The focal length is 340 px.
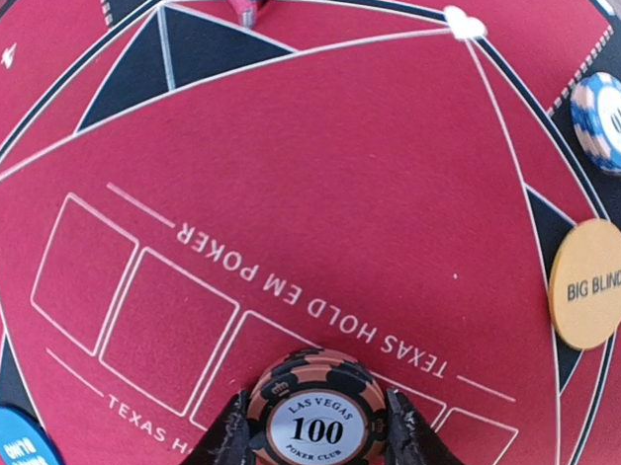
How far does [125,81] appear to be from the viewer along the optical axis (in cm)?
9.6

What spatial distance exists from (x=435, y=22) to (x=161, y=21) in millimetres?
99

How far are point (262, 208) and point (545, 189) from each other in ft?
0.313

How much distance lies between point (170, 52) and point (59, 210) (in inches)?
2.64

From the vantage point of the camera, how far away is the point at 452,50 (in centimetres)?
9.7

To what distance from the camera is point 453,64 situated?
97 mm

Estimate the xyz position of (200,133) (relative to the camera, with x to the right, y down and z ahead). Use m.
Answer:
(-0.034, -0.030, 0.096)

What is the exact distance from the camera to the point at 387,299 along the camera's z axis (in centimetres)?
9.5

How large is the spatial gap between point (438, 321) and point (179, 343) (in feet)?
0.261

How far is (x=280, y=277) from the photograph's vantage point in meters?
0.095

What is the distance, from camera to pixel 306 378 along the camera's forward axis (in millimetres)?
81

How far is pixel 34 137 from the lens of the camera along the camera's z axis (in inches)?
3.77

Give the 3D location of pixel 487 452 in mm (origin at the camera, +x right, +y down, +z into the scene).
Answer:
(65, 82, 94)

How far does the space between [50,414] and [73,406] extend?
0.65 inches

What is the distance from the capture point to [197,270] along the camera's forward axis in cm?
9.5

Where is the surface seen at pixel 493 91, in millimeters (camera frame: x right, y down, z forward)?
(63, -49, 97)

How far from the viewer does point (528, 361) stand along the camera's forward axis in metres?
0.094

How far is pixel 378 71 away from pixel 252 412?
0.107 metres
